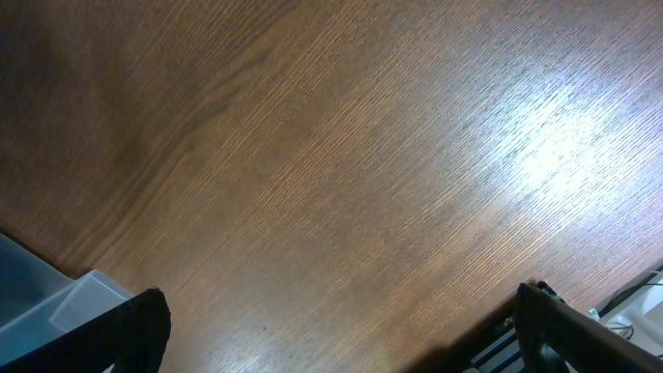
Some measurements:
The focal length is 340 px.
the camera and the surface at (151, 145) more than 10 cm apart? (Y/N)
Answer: Y
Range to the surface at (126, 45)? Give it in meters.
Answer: 0.256 m.
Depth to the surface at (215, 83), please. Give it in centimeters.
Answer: That's 26.4 cm.
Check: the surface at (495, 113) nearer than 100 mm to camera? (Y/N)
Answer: N
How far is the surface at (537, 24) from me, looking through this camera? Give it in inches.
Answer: I'd estimate 9.8 in.
